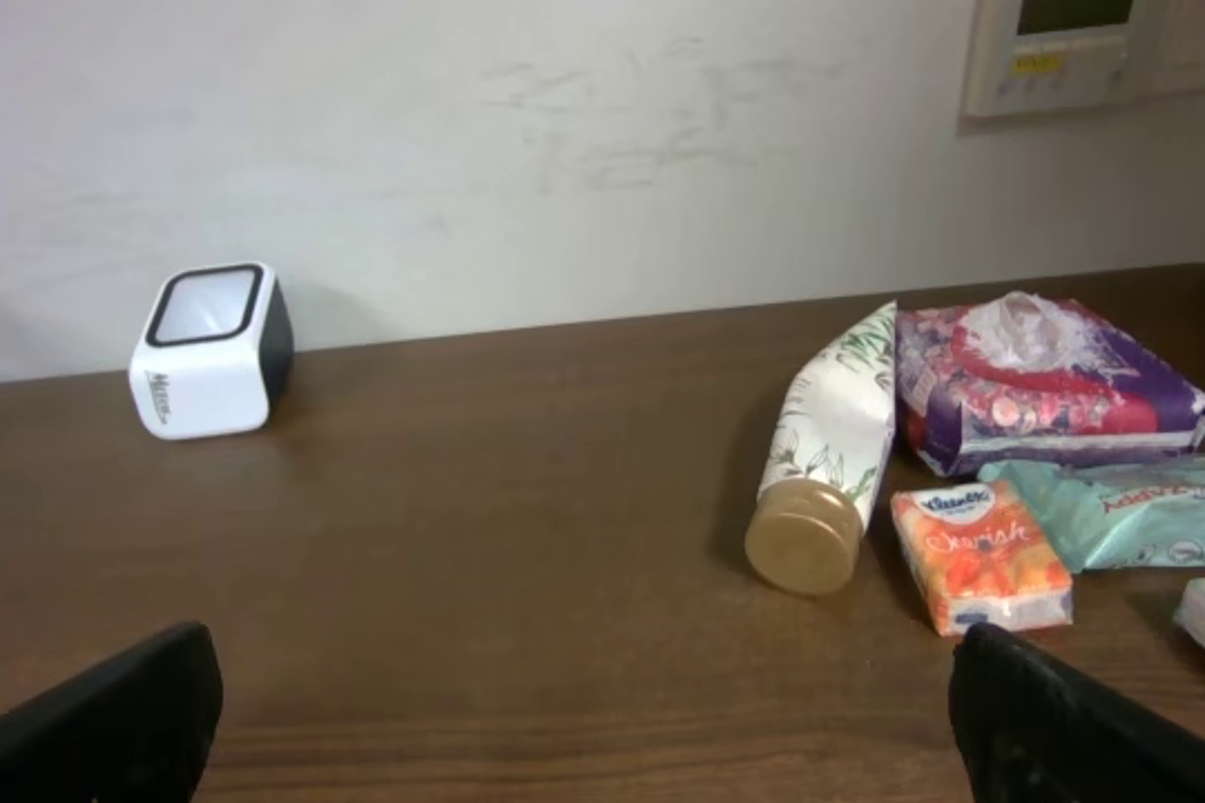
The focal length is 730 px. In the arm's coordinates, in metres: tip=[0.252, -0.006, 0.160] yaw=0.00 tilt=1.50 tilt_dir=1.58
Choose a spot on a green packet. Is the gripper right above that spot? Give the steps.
Green packet: pixel (1188, 511)
Spot straight below the gripper: below the image
Offset right in the image ~ 0.249 m
Offset up in the image ~ 0.182 m
Image right, in the arm's axes = (cos(yaw), sin(yaw)) = (cos(0.00), sin(0.00)) = (1.000, 0.000)
Image up, in the arm's axes = (-sin(yaw), cos(yaw)) = (0.000, 1.000)
Move = offset right * image right + offset up * image up = 0.249 * (1.000, 0.000) + 0.182 * (0.000, 1.000) = (0.249, 0.182) m
Target = tip + move = (0.252, -0.006) + (0.249, 0.182) = (0.501, 0.176) m
Length of the move = sqrt(0.249**2 + 0.182**2) = 0.308 m
Lined up (within 0.02 m)? 0.308 >= 0.02, so no
